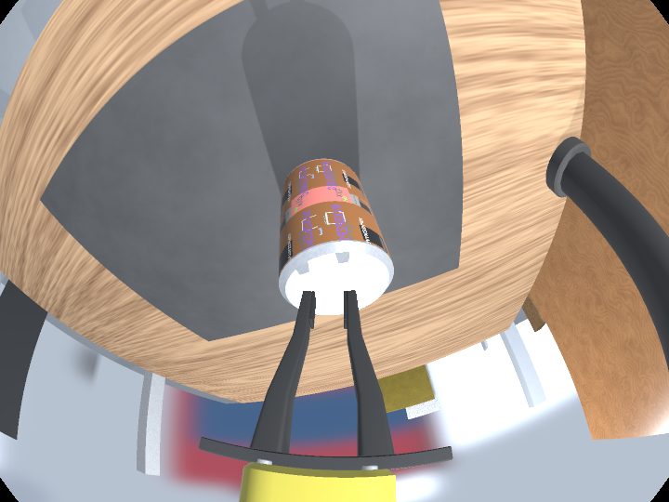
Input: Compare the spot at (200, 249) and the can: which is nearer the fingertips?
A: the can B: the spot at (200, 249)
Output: A: the can
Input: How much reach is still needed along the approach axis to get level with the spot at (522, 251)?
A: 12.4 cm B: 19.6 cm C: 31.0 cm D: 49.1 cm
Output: B: 19.6 cm
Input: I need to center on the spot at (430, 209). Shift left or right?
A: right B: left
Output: A: right
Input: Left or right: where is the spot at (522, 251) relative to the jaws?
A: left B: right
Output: B: right
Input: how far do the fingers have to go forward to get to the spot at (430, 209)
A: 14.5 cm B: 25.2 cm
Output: A: 14.5 cm
